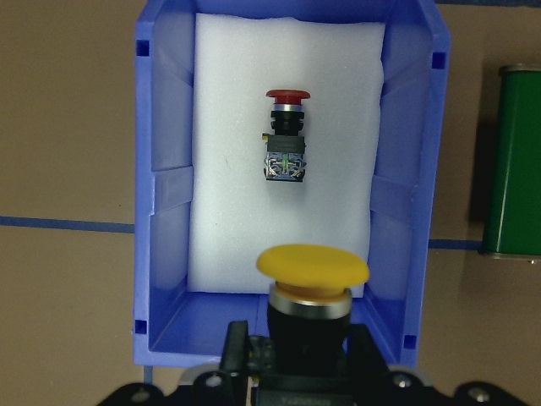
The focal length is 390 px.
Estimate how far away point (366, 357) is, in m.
0.129
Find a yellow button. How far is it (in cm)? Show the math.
Location: (319, 266)
Endpoints: (257, 260), (368, 272)
Apparent size = sqrt((368 - 257)^2 + (272 - 260)^2) = 112 px
Actual size ≈ 4.2 cm
Depth = focal length * actual size / apparent size = 390 * 4.2 / 112 = 14.6 cm
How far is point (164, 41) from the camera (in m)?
0.279
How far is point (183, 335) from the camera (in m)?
0.307
